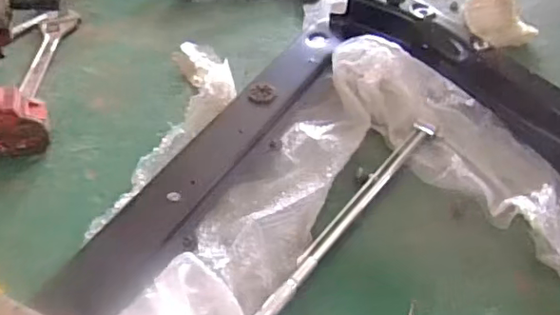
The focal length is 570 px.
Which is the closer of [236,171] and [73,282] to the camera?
[73,282]

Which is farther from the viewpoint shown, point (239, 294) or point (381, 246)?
point (381, 246)

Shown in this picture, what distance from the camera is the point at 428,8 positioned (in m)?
0.99

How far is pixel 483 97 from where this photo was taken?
102.5cm

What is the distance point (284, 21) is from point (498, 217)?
619 mm

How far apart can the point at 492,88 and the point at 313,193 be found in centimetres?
43.0

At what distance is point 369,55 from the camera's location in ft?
2.97

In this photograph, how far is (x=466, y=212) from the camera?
0.81 meters

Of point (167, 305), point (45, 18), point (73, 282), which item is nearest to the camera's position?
point (167, 305)

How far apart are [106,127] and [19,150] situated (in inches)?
5.28

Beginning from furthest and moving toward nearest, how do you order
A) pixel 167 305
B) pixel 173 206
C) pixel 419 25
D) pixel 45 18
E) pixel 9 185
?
1. pixel 45 18
2. pixel 419 25
3. pixel 9 185
4. pixel 173 206
5. pixel 167 305

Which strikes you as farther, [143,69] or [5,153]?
[143,69]

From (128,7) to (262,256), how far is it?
2.367 ft

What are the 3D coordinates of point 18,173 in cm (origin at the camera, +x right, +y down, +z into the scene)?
(-39.5, 2.6, 87.2)

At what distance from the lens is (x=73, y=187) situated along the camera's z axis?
85.2 centimetres

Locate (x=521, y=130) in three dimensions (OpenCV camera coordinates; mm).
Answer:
(413, -45, 969)

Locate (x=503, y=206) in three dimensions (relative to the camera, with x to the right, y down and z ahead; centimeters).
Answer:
(31.6, 6.9, 79.5)

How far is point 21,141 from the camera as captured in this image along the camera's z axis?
868 millimetres

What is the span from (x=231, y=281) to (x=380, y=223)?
9.27 inches

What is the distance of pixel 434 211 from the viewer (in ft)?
2.58

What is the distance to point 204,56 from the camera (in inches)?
40.77

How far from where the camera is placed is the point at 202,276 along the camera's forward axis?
679mm

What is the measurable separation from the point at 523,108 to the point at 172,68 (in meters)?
0.62
